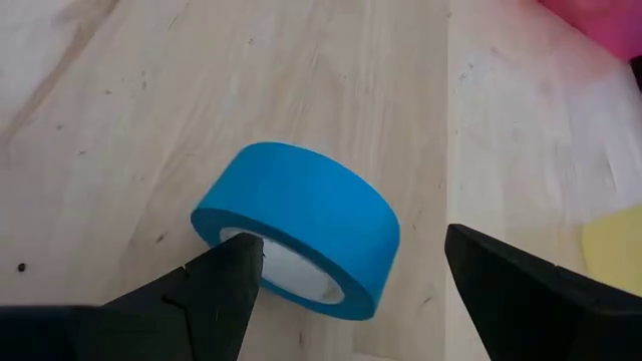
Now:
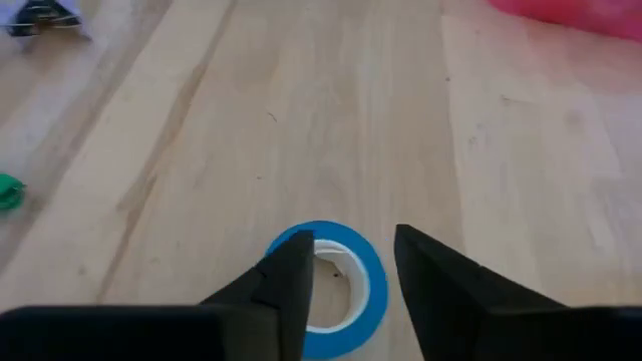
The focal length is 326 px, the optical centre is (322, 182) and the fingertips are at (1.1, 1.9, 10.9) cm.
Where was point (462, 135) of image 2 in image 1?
[455, 70]
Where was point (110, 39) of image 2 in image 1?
out of view
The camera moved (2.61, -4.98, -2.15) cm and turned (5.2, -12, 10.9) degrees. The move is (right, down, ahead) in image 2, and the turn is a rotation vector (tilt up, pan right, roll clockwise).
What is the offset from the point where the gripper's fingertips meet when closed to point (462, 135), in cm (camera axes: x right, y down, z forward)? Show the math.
Same point in image 1: (455, 70)
Lens distortion: small
With the camera's turn undone = (455, 70) rotated by (-5.2, 12, -10.9) degrees = (513, 61)
Parallax in y = 61 − 135 = -74 px
Pixels from centre = 61 − 182 = -121 px
Depth = (focal length × move down − pixels from centre × move ahead) ÷ parallax = (326 × (-4.98) − (-121) × (-2.15)) ÷ (-74) = (-1623.48 − 260.15) ÷ (-74) = -1883.63 ÷ (-74) = 25.5 cm
Right of the camera = (x − centre x) × depth ÷ focal length = (462 − 322) × 25.5 ÷ 326 = 11.0 cm
Down from the camera = (y − centre y) × depth ÷ focal length = (135 − 182) × 25.5 ÷ 326 = -3.7 cm
From the fingertips = (right, down, depth) − fingertips = (11.0, -3.7, 25.5) − (1.1, 1.9, 10.9) = (9.9, -5.6, 14.6) cm
Would the fingertips close on that exact spot? no
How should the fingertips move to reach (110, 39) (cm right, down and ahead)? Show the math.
Same point in image 1: out of view, so can't triangulate
Estimated depth ≈ 23.9 cm
Right of the camera ≈ -15.7 cm
Down from the camera ≈ -10.7 cm
From the fingertips = (right, down, depth) − fingertips = (-15.7, -10.7, 23.9) − (1.1, 1.9, 10.9) = (-16.8, -12.6, 13.0) cm
Would the fingertips close on that exact spot? no
